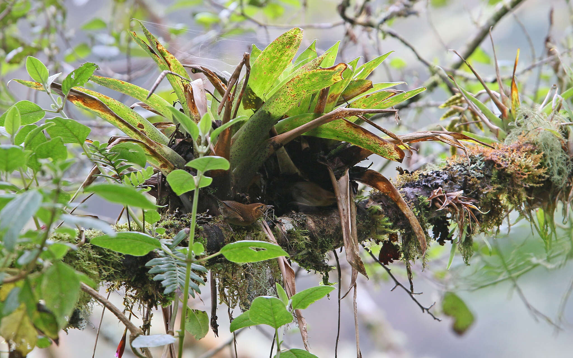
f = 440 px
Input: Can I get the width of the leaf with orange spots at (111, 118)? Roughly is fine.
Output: 29 mm
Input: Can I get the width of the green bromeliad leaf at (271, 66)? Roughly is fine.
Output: 38 mm
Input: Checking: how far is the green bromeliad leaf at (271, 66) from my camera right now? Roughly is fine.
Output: 577 mm
